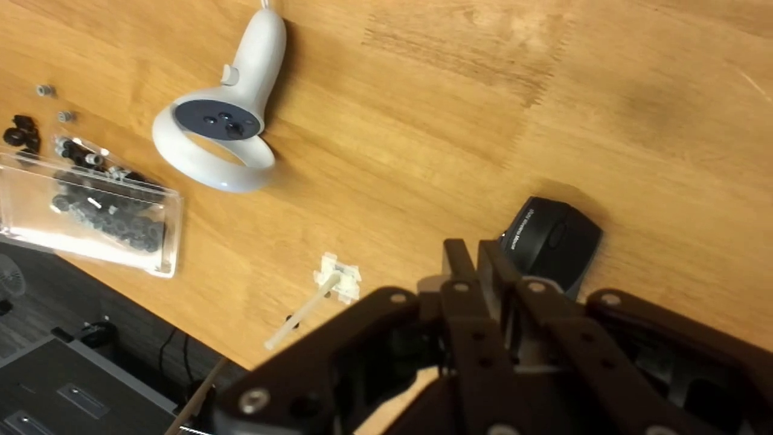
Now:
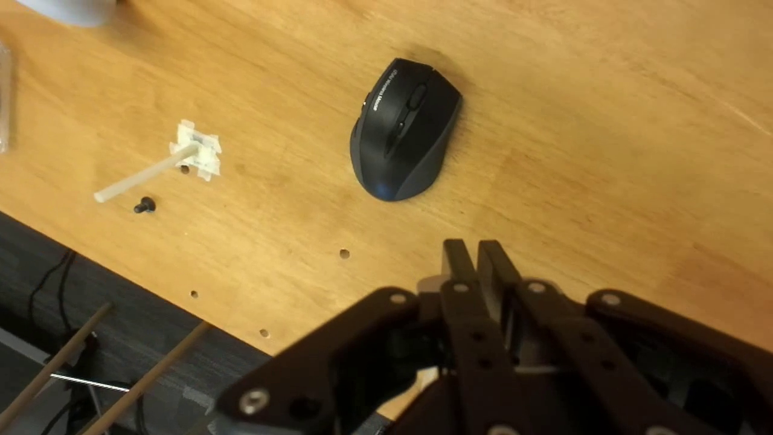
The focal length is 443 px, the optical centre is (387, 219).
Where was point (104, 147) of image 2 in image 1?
[257, 273]
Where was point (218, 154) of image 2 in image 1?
[358, 282]
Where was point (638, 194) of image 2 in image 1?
out of view
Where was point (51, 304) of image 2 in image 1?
[177, 356]
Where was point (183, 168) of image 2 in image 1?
[327, 293]
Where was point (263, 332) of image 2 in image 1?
out of view
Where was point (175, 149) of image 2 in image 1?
[319, 277]
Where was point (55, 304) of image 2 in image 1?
[180, 356]
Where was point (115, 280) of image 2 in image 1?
hidden
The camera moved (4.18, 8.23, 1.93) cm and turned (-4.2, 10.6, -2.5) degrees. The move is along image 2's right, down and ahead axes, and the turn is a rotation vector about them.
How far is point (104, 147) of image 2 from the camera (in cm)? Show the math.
Same point in image 1: (257, 273)
Lens distortion: small
With the camera's turn undone = (257, 273) rotated by (4.2, -10.6, 2.5) degrees = (161, 235)
Parallax in y = 235 - 147 = 88 px
Pixels from centre = 235 - 219 = 16 px
Depth = (focal length × move down - pixels from centre × move ahead) / parallax = (443 × 8.23 - 16 × 1.93) / 88 = (3645.89 - 30.88) / 88 = 3615.01 / 88 = 41.1 cm
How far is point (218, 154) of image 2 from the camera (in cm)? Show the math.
Same point in image 1: (358, 282)
Lens distortion: small
With the camera's turn undone = (358, 282) rotated by (4.2, -10.6, 2.5) degrees = (272, 247)
Parallax in y = 247 - 154 = 93 px
Pixels from centre = 247 - 219 = 28 px
Depth = (focal length × move down - pixels from centre × move ahead) / parallax = (443 × 8.23 - 28 × 1.93) / 93 = (3645.89 - 54.04) / 93 = 3591.85 / 93 = 38.6 cm
